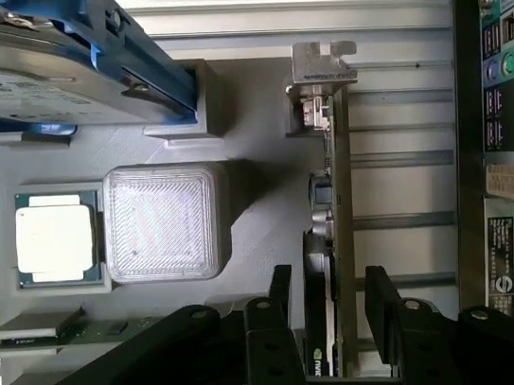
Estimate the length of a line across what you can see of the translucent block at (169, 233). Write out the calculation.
Real size ≈ 2.8 cm
Endpoints: (167, 164), (171, 280)
Size in pixels = √((171 − 167)² + (280 − 164)²) = 116 px
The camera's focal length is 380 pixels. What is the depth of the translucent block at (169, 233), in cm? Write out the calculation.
Depth = focal length × real size / size in pixels = 380 × 2.8 / 116 = 9.2 cm
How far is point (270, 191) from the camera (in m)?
0.229
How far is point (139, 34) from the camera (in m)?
0.122
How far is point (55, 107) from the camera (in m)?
0.161
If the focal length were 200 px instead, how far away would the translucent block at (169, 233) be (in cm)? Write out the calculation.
Depth = focal length × real size / size in pixels = 200 × 2.8 / 116 = 4.8 cm
